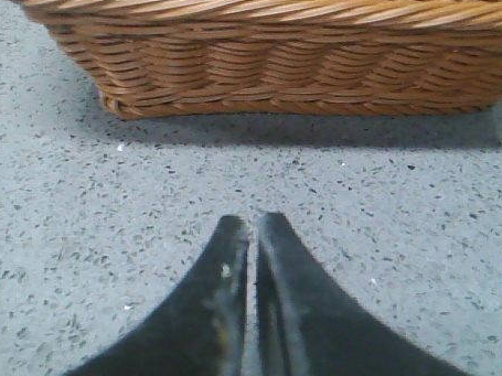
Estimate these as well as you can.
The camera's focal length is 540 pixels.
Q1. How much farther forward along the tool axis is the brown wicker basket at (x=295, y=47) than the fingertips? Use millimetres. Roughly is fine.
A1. 90

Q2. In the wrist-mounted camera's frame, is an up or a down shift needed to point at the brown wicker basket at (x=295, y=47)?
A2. up

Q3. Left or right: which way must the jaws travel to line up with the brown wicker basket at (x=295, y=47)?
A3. right

